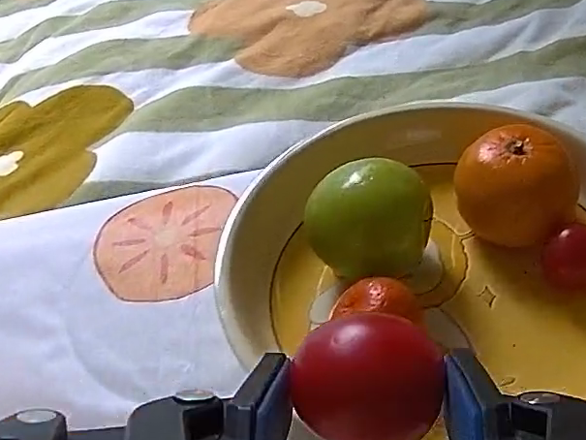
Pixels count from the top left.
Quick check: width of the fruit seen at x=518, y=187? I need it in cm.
roughly 6 cm
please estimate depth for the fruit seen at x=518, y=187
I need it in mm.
It's about 313 mm away.
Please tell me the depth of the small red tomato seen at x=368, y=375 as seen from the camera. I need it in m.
Somewhere near 0.14 m.
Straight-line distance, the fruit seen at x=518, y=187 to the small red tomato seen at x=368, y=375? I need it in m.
About 0.19 m apart.
